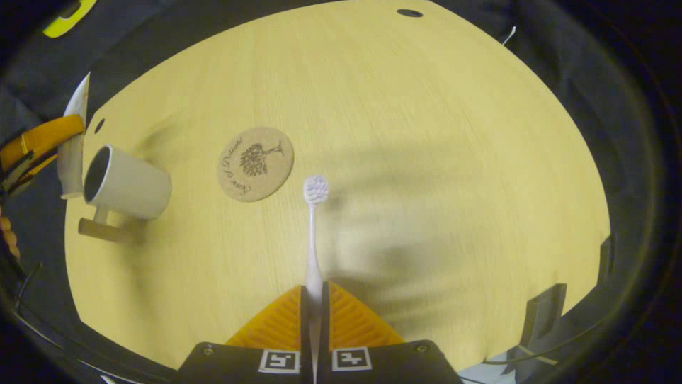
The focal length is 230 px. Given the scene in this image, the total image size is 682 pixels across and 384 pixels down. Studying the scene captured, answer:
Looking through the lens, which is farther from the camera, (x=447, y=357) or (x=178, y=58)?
(x=178, y=58)

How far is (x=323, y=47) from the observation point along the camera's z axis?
0.32m

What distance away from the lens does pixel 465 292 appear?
0.18 meters

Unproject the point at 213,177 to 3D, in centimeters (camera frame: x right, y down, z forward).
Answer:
(-15.4, -2.4, 25.5)

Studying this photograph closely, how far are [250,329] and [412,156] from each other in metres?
0.22

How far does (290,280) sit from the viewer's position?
0.21 m

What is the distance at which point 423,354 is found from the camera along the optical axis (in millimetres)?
63

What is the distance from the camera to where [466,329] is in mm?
168

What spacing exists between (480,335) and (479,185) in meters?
0.18

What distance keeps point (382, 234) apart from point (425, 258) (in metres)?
0.05

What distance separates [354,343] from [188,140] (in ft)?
1.14

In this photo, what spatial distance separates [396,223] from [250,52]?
43.6cm

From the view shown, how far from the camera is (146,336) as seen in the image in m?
0.18

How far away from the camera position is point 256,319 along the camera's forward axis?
0.10 meters

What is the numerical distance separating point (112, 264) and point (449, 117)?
564 millimetres

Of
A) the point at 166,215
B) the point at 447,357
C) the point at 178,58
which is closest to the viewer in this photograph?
the point at 447,357

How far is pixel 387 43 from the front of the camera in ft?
1.01

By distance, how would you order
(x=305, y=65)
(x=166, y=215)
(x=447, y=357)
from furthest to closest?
(x=305, y=65)
(x=166, y=215)
(x=447, y=357)

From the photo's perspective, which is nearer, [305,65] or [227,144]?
[227,144]

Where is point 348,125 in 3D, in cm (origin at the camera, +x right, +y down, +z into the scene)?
(1.1, -8.7, 25.8)

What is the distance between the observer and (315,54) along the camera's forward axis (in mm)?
318

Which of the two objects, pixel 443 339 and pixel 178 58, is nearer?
pixel 443 339

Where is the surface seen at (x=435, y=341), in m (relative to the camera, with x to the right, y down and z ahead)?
(0.101, 0.159, 0.170)
